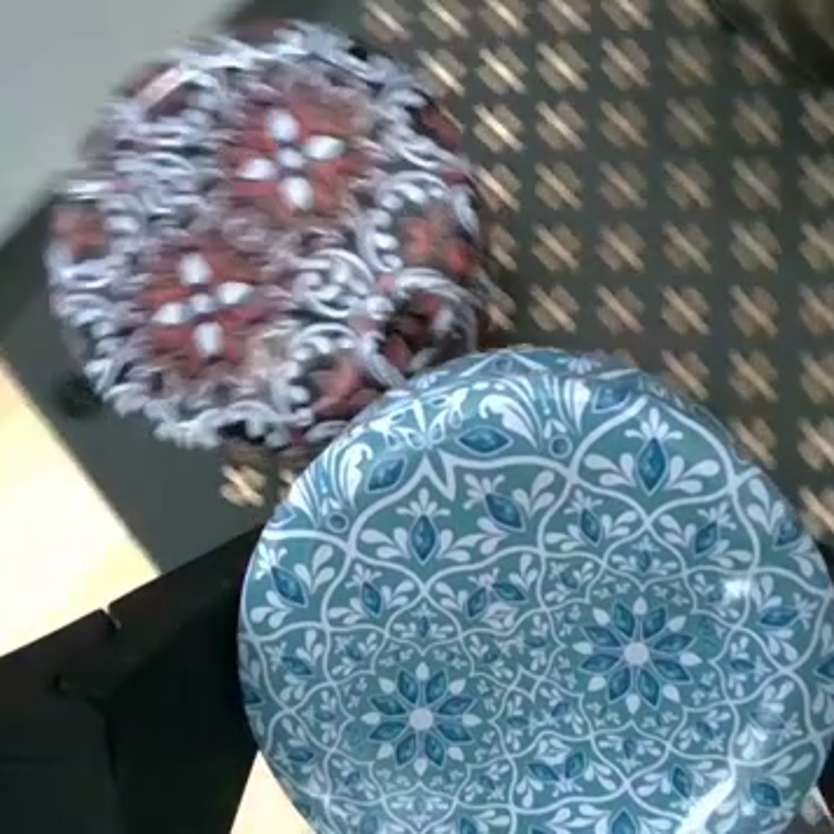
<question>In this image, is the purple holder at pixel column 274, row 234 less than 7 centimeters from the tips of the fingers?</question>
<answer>Yes.</answer>
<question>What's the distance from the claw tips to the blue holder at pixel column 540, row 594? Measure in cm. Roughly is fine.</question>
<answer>3 centimeters.</answer>
